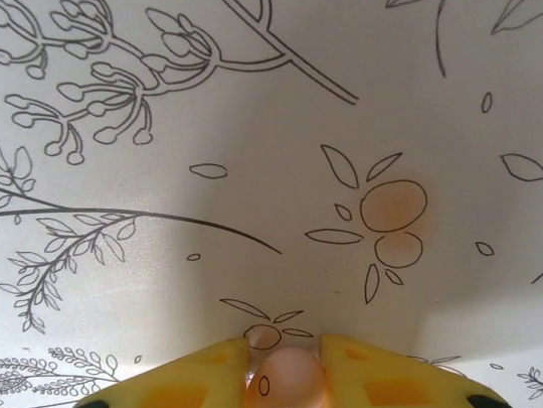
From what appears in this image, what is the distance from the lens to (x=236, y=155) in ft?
0.235

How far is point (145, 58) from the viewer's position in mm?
65

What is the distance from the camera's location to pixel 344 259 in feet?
0.263

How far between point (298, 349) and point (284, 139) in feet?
0.159

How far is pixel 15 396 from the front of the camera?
0.341ft

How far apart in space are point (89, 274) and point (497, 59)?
0.088 meters

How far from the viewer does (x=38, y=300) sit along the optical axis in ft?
0.292

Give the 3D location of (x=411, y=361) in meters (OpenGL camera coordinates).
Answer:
(0.027, -0.030, -0.075)

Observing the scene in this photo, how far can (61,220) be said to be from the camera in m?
0.080

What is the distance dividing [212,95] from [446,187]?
46mm

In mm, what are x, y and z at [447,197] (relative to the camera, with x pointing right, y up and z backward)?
(33, 1, -73)

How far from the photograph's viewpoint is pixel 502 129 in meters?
0.067

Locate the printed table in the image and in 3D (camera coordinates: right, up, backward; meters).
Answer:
(257, 114), at (-0.002, 0.015, -0.068)

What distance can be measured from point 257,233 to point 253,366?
0.121ft

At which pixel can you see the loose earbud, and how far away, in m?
(283, 395), 0.080 m

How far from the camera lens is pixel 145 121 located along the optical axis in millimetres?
70

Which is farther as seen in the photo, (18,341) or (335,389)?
(18,341)

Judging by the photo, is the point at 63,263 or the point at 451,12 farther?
the point at 63,263
